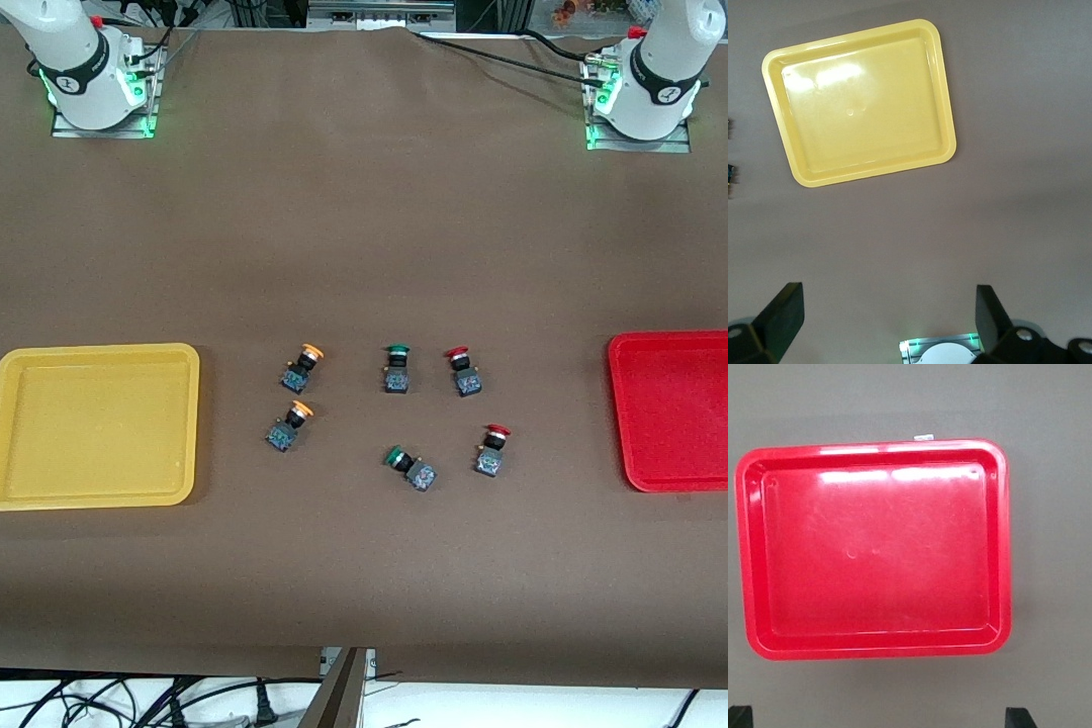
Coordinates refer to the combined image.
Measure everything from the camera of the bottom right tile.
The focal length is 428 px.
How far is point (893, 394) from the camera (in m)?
0.545
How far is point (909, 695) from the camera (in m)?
0.586
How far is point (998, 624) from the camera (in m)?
0.542
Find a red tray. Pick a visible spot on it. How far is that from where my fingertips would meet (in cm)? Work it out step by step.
Where the fingertips would meet: pixel (880, 716), depth ≈ 16.4 cm
Red tray: pixel (877, 551), depth ≈ 56.2 cm
Ahead = object depth - fingertip depth = 56.2 - 16.4 = 39.8 cm
Right of the fingertips ≈ -2.8 cm
Down from the fingertips ≈ -6.8 cm
Total distance = √(ahead² + right² + down²) = √(39.8² + (-2.8)² + (-6.8)²) = 40.5 cm
